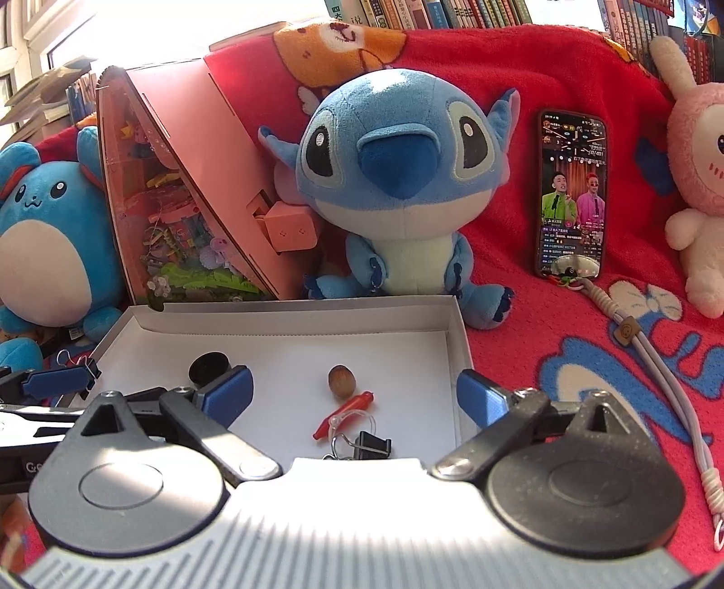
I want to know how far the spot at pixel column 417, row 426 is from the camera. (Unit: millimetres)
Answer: 186 millimetres.
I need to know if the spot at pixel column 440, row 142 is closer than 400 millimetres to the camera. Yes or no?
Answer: Yes.
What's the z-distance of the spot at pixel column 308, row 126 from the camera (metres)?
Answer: 0.210 metres.
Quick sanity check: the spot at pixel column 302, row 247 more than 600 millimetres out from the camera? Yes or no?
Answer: No.
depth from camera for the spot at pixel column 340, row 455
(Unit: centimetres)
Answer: 17.7 centimetres.
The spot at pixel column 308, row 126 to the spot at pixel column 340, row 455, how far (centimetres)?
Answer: 21.0 centimetres.
